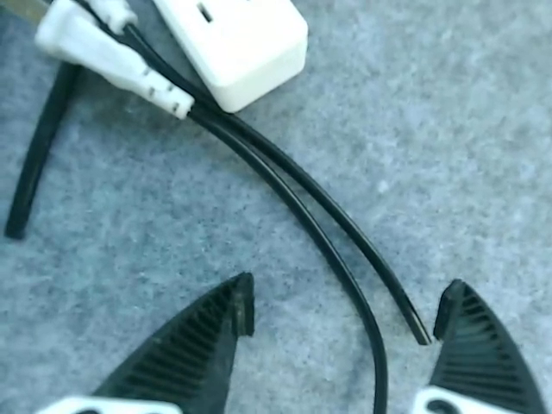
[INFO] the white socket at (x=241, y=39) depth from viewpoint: 97 mm
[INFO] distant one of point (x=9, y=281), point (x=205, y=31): point (x=9, y=281)
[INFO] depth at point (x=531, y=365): 131 mm
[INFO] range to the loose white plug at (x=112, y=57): 102 mm
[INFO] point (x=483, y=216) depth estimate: 129 mm
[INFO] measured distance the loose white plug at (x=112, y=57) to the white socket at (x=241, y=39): 35 mm
